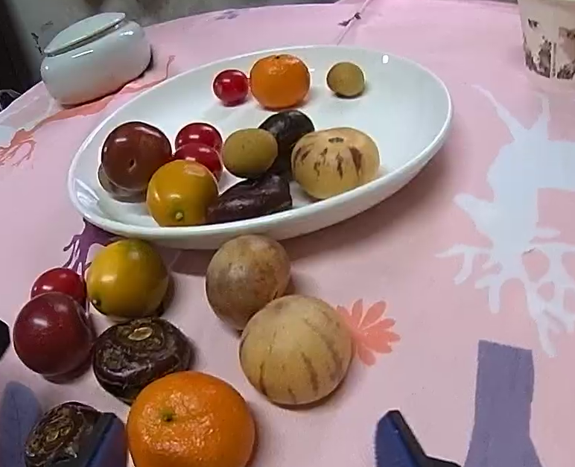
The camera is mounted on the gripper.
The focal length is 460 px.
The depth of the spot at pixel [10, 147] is 44.7 centimeters.
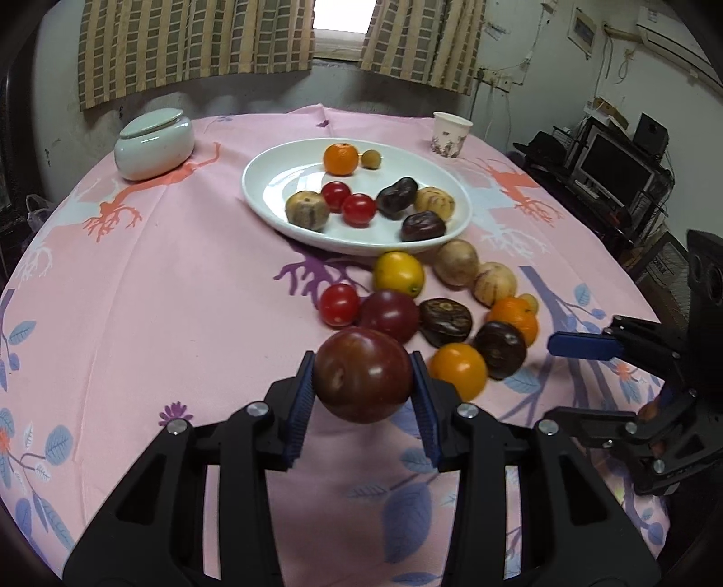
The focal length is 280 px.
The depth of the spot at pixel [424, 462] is 13.6 centimeters.
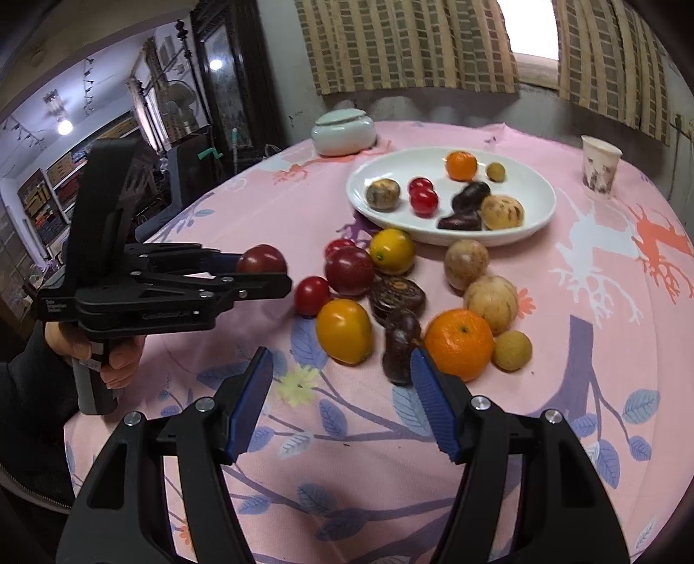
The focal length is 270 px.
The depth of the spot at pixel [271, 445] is 14.0 centimeters.
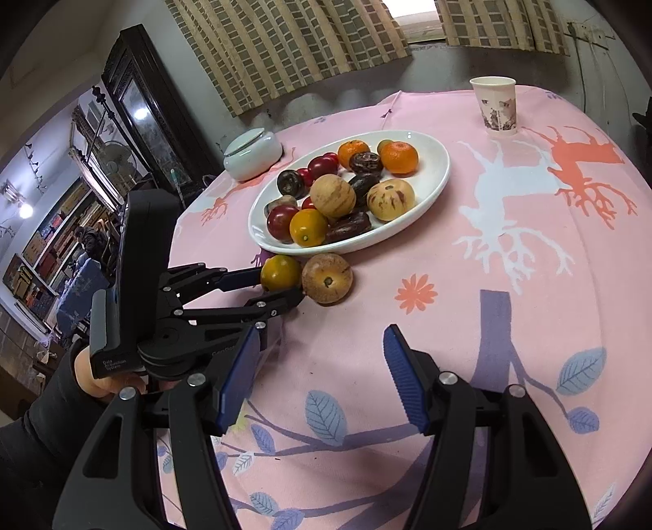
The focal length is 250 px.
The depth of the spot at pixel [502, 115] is 23.3 centimeters.
